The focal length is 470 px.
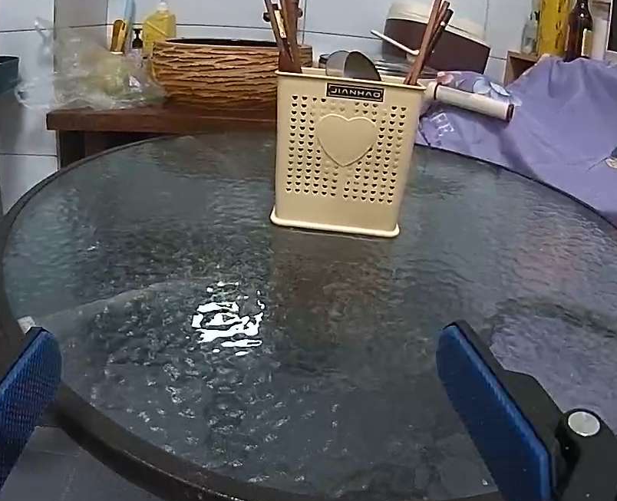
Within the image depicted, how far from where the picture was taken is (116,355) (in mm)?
282

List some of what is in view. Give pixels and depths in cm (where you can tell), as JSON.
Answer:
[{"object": "cream perforated utensil caddy", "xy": [340, 153], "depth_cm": 44.3}, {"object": "round glass table", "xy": [113, 367]}]

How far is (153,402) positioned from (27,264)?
0.20 m

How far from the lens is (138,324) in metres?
0.31

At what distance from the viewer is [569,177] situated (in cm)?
83.8

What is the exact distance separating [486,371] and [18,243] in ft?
1.39

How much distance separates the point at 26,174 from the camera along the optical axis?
0.97 metres

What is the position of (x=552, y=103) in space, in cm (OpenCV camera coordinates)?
(64.7, -35.6, 106.4)

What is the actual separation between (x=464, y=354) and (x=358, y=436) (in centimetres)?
16.6

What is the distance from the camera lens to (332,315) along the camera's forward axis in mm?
353

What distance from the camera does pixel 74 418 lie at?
22.6 cm

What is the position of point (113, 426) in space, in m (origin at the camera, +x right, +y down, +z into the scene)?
(-0.101, 0.098, 0.226)

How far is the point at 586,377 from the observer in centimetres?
29.7

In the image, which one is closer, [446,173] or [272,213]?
[272,213]

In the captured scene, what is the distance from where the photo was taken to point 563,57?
3.719 feet

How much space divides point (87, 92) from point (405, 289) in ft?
2.75

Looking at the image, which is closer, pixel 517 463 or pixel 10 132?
pixel 517 463

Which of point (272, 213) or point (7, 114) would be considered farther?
point (7, 114)
